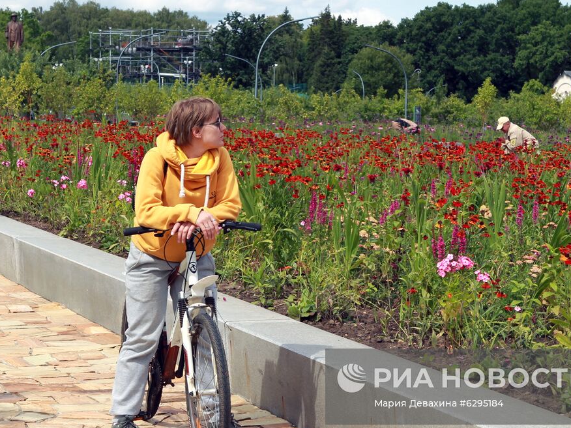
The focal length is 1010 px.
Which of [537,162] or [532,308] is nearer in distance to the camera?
[532,308]

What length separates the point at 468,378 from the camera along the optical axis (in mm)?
4615

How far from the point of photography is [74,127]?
14613mm

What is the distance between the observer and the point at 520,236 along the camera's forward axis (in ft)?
20.4

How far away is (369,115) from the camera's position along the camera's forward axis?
39.3 meters

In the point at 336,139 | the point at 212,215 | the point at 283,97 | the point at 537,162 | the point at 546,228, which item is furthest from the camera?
the point at 283,97

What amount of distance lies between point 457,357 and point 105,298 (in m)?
3.24

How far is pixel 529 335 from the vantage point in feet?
15.9

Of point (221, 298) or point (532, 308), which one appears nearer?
point (532, 308)

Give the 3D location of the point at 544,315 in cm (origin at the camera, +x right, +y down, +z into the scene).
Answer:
(135, 53, 523)

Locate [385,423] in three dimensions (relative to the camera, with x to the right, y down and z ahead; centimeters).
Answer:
(44, 91, 438)

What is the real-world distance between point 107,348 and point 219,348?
2703 mm

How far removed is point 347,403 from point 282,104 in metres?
35.0

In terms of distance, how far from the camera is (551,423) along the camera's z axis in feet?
12.6

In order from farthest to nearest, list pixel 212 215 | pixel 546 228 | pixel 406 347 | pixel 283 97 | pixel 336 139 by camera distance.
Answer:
pixel 283 97
pixel 336 139
pixel 546 228
pixel 406 347
pixel 212 215

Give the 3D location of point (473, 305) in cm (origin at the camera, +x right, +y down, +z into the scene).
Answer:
(97, 47, 520)

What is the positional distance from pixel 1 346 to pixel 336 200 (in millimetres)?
2535

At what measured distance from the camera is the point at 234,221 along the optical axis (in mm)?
4628

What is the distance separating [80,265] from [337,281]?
2480 mm

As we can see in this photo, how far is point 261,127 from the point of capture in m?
23.1

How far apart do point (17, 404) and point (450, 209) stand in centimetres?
289

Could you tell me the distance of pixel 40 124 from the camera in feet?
51.2

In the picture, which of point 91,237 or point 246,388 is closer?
point 246,388
